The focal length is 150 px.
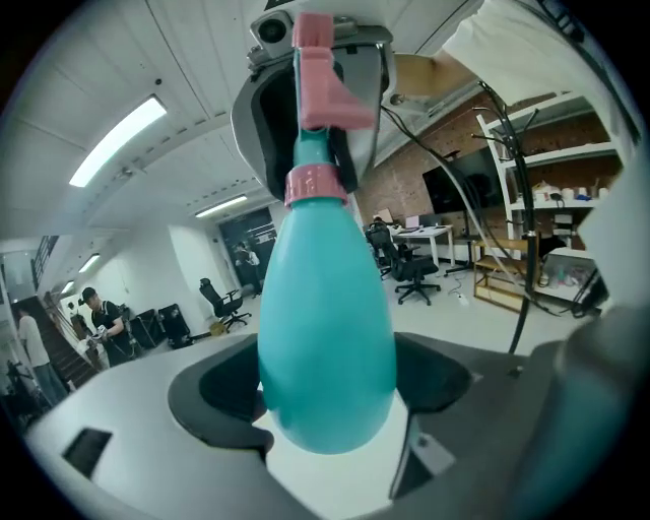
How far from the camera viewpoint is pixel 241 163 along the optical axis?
2.532 m

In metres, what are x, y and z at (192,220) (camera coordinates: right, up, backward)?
(-3.525, 1.054, -3.293)

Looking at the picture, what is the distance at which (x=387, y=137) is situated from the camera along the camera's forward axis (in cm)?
303.6

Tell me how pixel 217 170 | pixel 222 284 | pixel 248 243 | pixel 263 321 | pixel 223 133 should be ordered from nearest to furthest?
pixel 263 321
pixel 223 133
pixel 217 170
pixel 222 284
pixel 248 243

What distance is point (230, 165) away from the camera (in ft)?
8.009

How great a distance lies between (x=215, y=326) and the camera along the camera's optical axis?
9.089ft

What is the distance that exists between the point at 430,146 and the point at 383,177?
172.4 centimetres

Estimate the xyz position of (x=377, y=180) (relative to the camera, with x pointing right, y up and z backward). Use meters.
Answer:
(1.617, 2.437, -4.216)

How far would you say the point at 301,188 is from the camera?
2.55 inches

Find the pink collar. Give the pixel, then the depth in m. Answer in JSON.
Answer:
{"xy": [316, 186], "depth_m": 0.064}

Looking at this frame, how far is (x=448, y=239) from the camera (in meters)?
2.598

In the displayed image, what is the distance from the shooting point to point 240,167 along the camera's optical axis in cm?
265.6

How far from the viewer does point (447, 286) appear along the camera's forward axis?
2103mm

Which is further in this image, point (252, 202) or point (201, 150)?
point (252, 202)

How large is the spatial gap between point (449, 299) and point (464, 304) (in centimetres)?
25.1

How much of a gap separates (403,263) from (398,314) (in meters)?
0.742

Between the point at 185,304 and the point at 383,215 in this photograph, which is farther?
the point at 383,215

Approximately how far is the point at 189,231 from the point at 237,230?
1934 mm
